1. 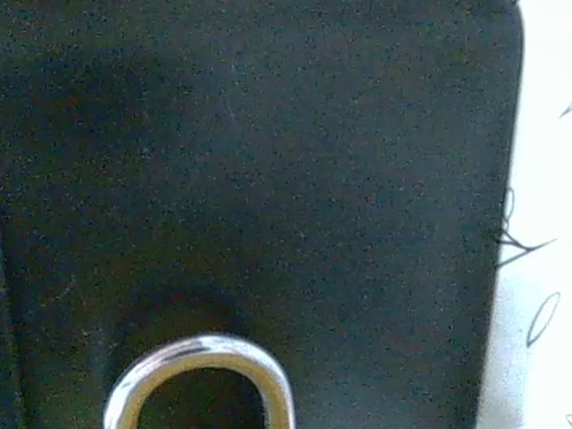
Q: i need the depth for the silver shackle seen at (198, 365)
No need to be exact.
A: ~79 millimeters
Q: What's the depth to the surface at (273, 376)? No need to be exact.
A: ~81 millimeters
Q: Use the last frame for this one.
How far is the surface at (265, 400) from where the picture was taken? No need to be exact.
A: ~82 millimeters
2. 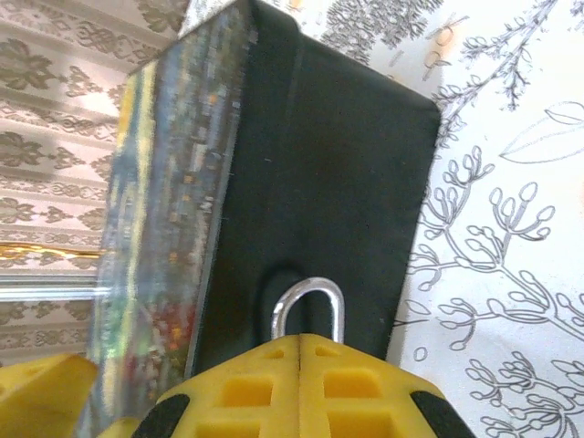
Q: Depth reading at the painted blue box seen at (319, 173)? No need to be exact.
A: ~107 millimeters
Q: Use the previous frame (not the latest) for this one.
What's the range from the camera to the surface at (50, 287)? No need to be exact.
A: ~77 millimeters
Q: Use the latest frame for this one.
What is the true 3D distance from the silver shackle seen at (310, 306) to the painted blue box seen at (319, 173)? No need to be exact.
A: ~44 millimeters
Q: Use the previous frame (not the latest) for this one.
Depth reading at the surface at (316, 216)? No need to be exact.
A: ~85 millimeters
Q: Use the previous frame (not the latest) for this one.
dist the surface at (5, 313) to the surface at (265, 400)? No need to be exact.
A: ~35 millimeters
